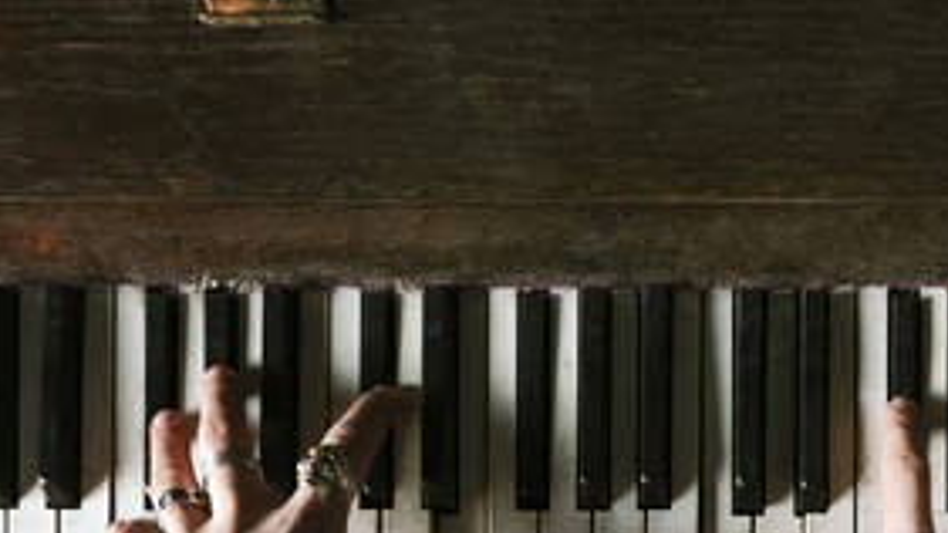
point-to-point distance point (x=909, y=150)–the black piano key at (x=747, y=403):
0.13 m
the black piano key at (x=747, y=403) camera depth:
0.55 m
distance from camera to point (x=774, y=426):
0.56 m
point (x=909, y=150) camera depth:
0.54 m
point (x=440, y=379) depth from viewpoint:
0.56 m
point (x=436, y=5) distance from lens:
0.53 m
